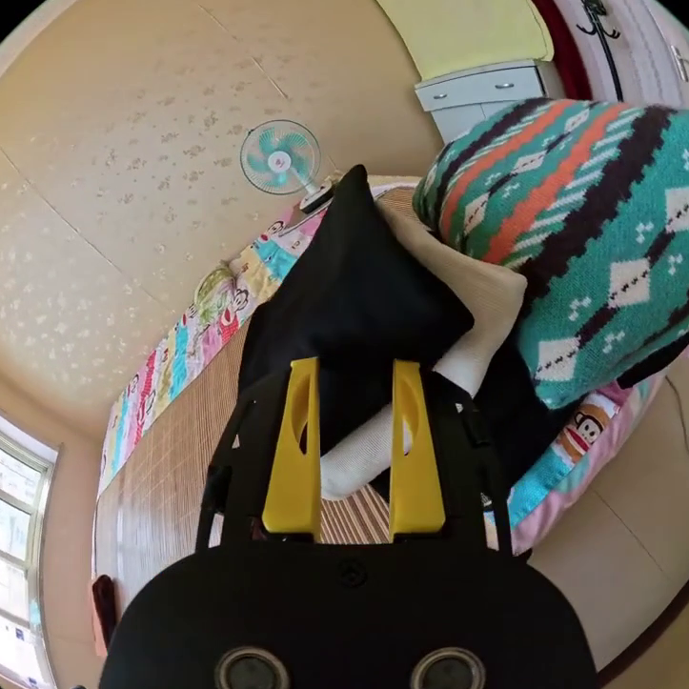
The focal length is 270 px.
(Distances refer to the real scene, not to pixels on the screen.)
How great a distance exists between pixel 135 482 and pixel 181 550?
546mm

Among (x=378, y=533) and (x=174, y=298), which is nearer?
(x=378, y=533)

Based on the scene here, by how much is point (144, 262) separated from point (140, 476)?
125.2 centimetres

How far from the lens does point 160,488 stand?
0.707 meters

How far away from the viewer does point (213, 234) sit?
1.500m

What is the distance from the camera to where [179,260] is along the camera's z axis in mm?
1475

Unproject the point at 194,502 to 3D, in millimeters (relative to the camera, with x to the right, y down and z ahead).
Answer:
(-412, 417, 584)

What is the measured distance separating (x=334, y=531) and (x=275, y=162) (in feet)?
4.977

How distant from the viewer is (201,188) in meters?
1.338

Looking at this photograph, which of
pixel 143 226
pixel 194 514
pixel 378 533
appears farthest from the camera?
pixel 143 226

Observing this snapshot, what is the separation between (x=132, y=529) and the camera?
682mm

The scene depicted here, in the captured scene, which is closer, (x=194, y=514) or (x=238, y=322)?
(x=194, y=514)

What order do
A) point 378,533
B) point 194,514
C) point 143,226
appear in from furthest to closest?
1. point 143,226
2. point 194,514
3. point 378,533

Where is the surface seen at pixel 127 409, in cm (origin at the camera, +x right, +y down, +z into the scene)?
(-140.4, 37.8, 136.8)

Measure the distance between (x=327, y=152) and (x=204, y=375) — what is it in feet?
4.904

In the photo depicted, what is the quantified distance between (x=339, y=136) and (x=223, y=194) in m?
0.814

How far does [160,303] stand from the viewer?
153.3 cm

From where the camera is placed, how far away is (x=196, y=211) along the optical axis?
1.391 metres

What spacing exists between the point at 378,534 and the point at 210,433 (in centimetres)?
58.9

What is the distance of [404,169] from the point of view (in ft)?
5.630

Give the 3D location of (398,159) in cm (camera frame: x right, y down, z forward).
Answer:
(37.5, -132.9, 166.6)

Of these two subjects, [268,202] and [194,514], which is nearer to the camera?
[194,514]

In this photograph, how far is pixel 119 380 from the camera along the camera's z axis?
1.594 metres
